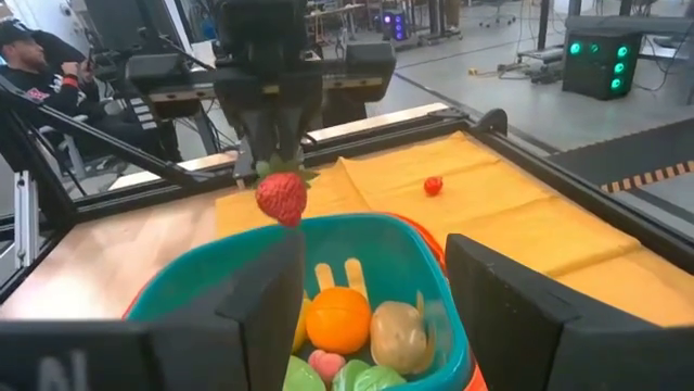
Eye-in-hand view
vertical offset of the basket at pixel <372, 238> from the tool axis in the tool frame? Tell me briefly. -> Move 8.3 centimetres down.
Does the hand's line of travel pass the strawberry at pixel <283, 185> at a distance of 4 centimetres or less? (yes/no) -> No.
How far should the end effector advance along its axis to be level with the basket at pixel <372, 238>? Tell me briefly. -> About 16.6 centimetres, forward only.
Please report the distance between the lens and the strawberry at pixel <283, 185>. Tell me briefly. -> Maybe 21.6 centimetres.
